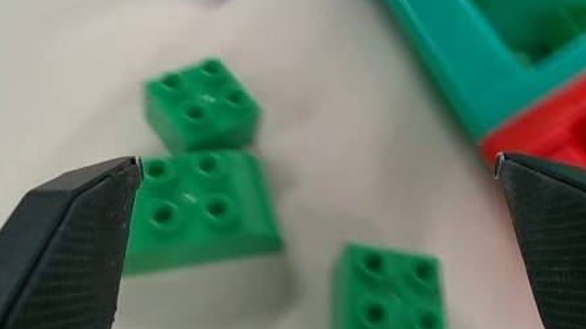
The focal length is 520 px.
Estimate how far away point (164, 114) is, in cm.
18.9
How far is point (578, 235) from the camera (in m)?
0.076
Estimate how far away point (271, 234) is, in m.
0.171
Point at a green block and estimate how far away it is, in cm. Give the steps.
Position in the image: (388, 317)
Opposite edges: (333, 305), (442, 309)
Size in the image = √((442 - 333)² + (309 - 305)²) = 109 px
True size ≈ 3.4 cm
Distance = focal length × true size / size in the image = 520 × 3.4 / 109 = 16.2 cm
